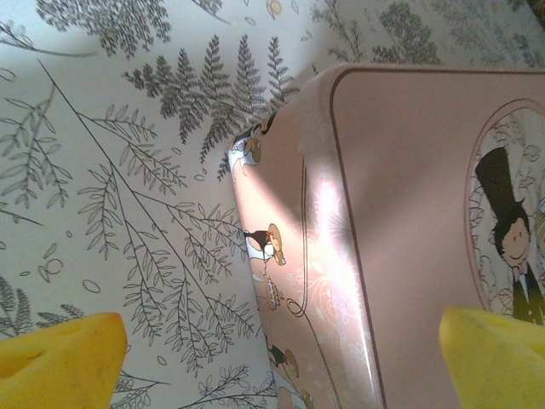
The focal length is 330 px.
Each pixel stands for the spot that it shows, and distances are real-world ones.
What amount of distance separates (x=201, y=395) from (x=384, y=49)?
0.249 meters

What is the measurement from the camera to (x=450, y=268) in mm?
129

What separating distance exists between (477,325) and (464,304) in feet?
0.210

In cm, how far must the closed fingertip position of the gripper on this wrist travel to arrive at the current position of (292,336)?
6.3

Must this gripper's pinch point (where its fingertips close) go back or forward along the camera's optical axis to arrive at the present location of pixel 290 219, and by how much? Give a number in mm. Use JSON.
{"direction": "forward", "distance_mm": 37}

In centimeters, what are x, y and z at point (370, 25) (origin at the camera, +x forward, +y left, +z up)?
(23.5, -7.1, 12.7)

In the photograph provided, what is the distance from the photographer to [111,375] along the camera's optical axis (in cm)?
8.9

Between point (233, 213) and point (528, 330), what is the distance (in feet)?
0.429

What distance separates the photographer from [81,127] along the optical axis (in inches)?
5.63

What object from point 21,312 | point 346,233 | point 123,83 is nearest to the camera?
point 346,233

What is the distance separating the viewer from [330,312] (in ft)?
0.390

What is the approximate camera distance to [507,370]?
0.221ft

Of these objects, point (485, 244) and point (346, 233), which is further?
point (485, 244)

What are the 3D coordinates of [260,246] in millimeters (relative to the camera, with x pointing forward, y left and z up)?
(162, 5, -20)

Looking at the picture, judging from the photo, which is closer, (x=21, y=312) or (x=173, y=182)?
(x=21, y=312)

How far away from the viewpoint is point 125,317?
148mm

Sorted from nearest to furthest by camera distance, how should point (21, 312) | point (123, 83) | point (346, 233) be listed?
point (346, 233), point (21, 312), point (123, 83)

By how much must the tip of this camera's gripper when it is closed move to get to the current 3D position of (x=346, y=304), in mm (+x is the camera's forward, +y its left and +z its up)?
(17, -23, 2)

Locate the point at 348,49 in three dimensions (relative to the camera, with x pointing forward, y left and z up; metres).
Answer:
(0.223, -0.053, 0.104)

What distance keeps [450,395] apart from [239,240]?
11.3 cm

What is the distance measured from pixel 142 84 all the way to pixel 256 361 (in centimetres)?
15.3

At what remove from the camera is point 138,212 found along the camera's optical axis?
0.153m

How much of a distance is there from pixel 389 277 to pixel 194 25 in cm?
15.2

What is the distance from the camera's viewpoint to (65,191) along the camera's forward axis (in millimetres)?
139

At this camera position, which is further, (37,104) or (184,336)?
(184,336)

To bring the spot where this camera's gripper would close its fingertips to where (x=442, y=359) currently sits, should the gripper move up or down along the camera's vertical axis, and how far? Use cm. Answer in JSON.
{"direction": "down", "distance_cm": 2.4}

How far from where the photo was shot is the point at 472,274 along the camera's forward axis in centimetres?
13.5
